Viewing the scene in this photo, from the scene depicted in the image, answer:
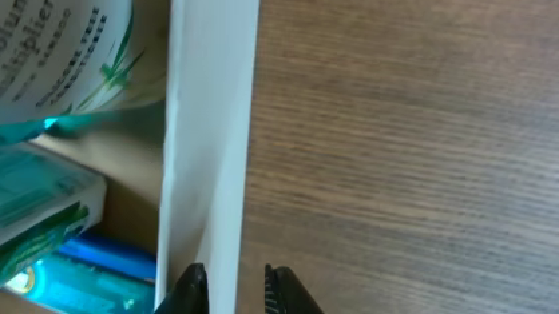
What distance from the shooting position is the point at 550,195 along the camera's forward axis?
0.178 m

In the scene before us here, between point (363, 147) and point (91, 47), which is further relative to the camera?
point (363, 147)

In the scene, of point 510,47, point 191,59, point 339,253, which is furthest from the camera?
point 339,253

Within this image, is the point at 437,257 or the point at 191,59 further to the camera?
the point at 437,257

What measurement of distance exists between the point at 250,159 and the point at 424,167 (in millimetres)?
71

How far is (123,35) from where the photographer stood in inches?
3.87

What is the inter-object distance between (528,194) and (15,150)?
0.209m

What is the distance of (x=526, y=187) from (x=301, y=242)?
0.092 m

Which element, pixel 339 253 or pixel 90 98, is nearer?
pixel 90 98

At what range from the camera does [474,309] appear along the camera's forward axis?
18.9 centimetres

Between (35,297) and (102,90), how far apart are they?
13.3cm

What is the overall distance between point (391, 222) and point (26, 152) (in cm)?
15.6

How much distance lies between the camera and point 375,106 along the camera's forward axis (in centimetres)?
17.8

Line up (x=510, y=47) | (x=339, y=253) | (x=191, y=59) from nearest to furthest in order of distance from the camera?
(x=191, y=59) → (x=510, y=47) → (x=339, y=253)

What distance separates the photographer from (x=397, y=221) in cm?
18.5

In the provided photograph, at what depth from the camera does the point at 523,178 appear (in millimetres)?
178

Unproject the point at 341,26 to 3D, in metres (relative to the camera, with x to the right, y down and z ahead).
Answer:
(0.025, -0.053, 0.174)

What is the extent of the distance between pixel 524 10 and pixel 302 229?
0.401 feet

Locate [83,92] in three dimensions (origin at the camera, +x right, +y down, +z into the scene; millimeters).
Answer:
(-46, -15, 98)

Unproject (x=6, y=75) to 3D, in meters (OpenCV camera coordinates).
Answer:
(-0.049, -0.015, 0.074)

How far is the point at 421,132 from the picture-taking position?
7.01 inches

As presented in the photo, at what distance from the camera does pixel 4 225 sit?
5.29 inches

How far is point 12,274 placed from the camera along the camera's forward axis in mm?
138
